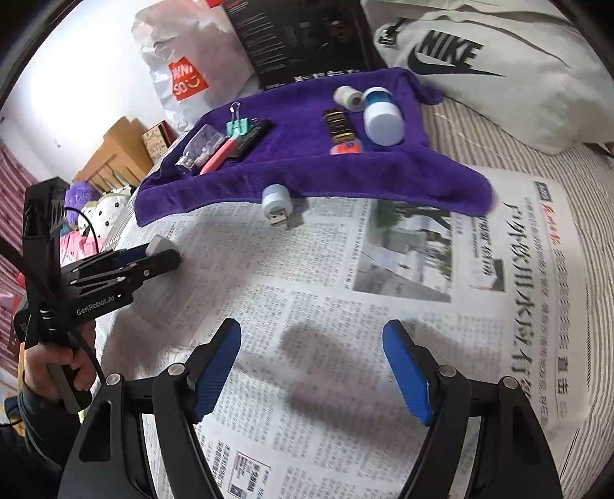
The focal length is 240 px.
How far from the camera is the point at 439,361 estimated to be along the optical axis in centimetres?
10.4

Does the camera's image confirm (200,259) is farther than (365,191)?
Yes

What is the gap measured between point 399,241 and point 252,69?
0.45 metres

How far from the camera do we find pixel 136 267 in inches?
5.99

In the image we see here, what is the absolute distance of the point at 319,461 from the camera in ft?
0.30

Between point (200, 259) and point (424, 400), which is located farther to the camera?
point (200, 259)

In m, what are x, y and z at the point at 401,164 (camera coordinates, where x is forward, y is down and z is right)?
(0.135, -0.062, 0.057)

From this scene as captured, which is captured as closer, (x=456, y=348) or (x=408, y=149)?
(x=456, y=348)

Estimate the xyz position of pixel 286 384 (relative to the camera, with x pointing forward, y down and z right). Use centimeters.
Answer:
(11.8, 6.8, -1.4)

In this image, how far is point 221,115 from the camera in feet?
1.08

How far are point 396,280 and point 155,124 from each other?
971 mm

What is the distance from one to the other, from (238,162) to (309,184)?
12.9 centimetres

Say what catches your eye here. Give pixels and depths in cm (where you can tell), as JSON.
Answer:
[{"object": "striped bedding", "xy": [537, 161]}, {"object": "newspaper", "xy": [383, 307], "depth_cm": 13.0}, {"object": "small white USB plug", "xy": [275, 203], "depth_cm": 17.3}]

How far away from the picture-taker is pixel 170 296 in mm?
185

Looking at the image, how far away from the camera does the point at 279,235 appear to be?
0.595ft

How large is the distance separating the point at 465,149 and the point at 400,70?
0.14 metres

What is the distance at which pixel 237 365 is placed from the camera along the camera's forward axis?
131 millimetres

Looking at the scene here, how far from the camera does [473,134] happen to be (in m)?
0.18
